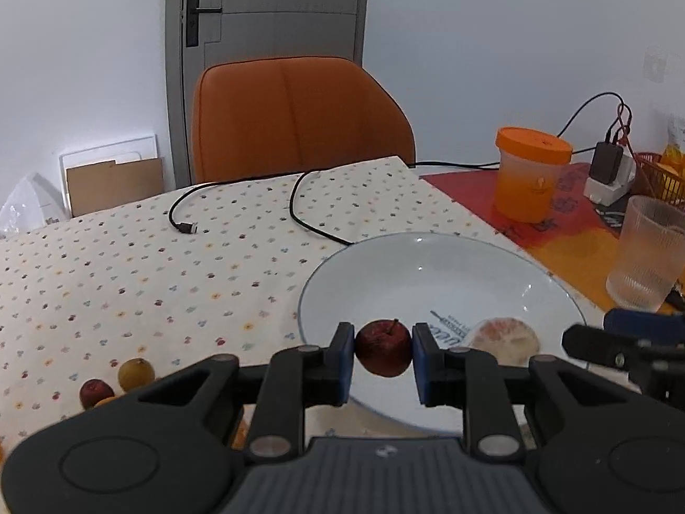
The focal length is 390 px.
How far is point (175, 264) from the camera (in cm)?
33.8
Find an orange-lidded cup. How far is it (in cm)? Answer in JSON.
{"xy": [533, 158], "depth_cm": 43.8}
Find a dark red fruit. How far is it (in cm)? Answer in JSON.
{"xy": [382, 344], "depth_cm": 13.8}
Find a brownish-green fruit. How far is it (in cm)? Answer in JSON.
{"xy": [134, 373], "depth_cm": 20.3}
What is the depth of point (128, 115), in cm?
130.6
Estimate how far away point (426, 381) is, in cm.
10.2
